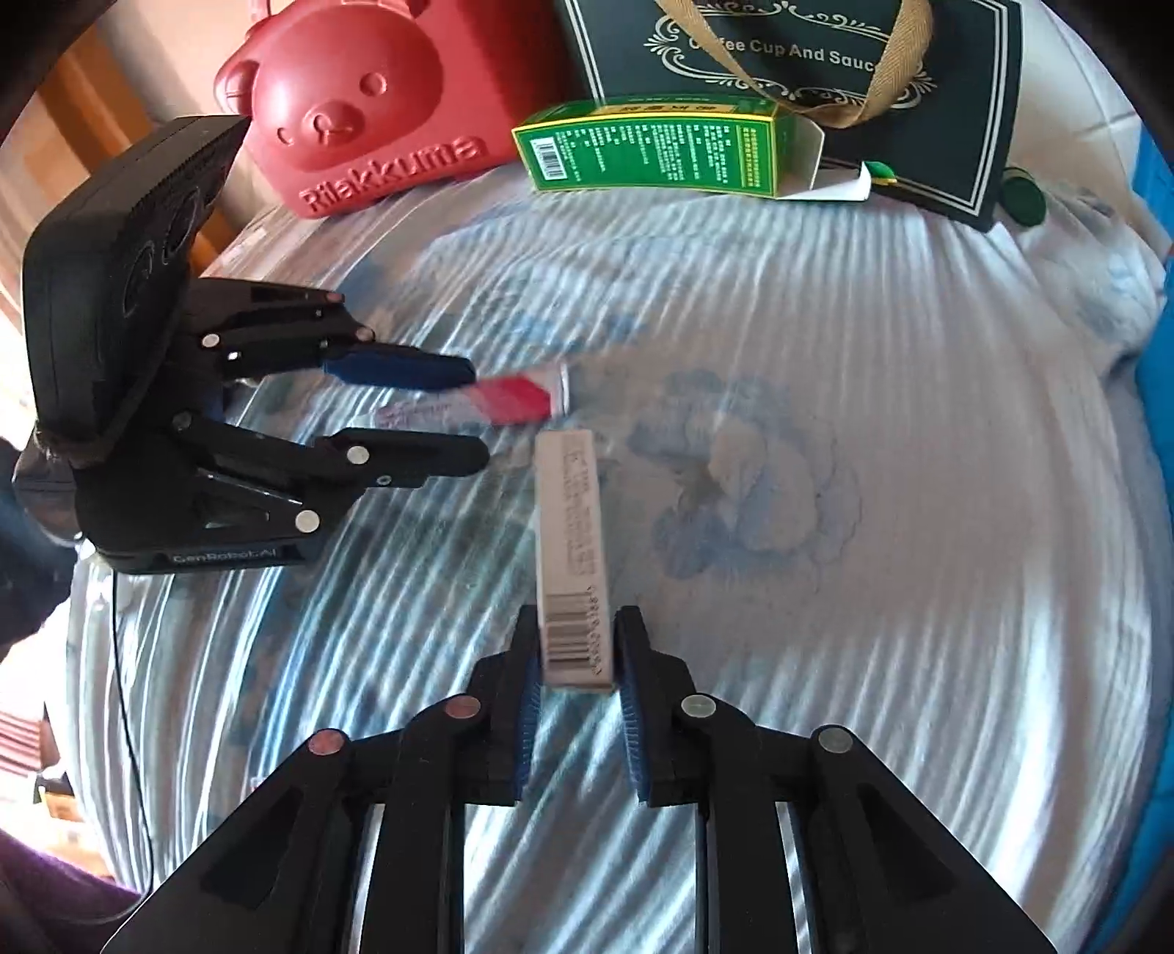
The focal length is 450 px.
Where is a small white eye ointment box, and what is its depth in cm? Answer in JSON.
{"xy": [569, 514], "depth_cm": 12.3}
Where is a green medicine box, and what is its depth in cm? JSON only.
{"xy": [652, 144], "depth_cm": 18.8}
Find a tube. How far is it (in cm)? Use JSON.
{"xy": [513, 396], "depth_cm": 16.1}
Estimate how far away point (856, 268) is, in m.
0.162
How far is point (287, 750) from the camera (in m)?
0.127
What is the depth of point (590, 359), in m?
0.169
